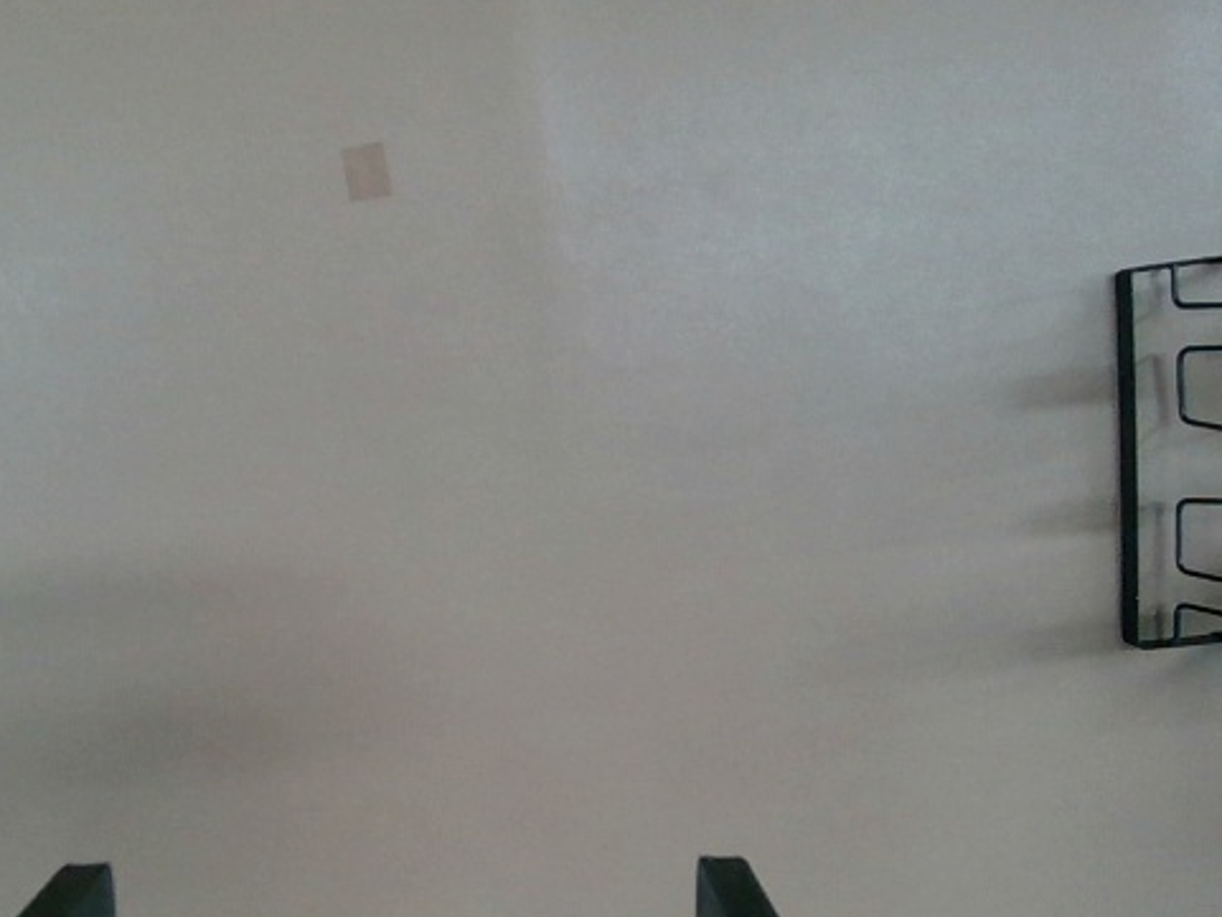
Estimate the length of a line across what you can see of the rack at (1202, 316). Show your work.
True size ≈ 22.9 cm
Opposite edges: (1196, 260), (1196, 643)
Apparent size = 643 - 260 = 383 px
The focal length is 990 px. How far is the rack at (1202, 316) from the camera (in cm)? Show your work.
Distance = focal length × true size / apparent size = 990 × 22.9 / 383 = 59.2 cm
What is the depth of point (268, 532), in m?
0.579
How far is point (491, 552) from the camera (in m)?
0.583
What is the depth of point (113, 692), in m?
0.591
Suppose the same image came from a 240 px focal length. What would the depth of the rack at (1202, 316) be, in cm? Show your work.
Distance = focal length × true size / apparent size = 240 × 22.9 / 383 = 14.3 cm
